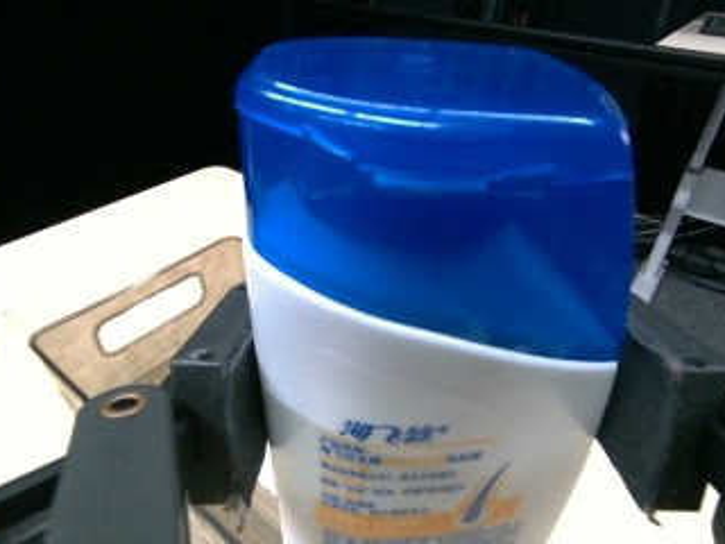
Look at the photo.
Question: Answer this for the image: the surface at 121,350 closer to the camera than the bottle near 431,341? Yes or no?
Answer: no

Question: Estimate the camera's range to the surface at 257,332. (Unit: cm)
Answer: Estimated at 7.2 cm.

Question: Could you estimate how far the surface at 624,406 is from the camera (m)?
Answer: Roughly 0.078 m.

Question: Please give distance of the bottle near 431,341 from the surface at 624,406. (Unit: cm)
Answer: About 4.1 cm apart.

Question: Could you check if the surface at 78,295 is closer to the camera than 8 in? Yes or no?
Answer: no

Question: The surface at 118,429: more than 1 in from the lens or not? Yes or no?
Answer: yes

